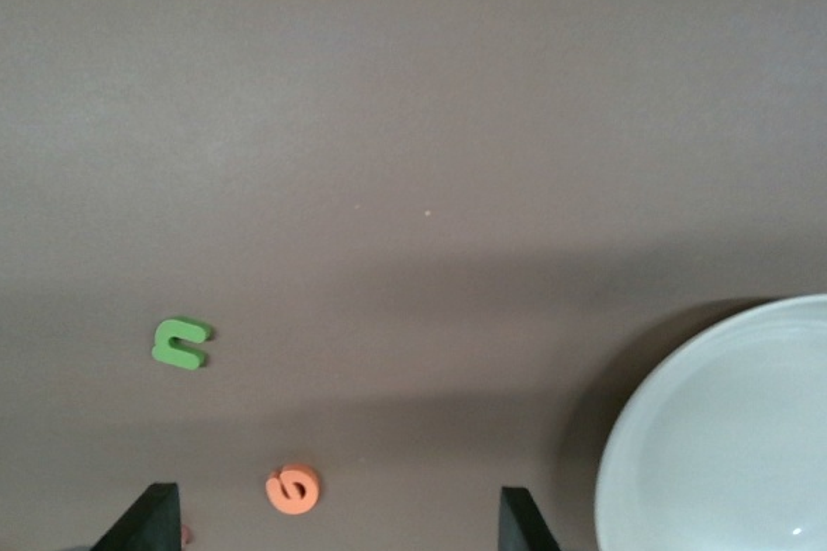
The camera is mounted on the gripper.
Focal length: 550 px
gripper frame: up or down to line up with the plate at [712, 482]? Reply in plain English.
It's down in the gripper's frame.
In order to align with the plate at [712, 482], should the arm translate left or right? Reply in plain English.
For the plate, it's right.
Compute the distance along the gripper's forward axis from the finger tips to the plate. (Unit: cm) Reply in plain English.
Around 10.8 centimetres forward.
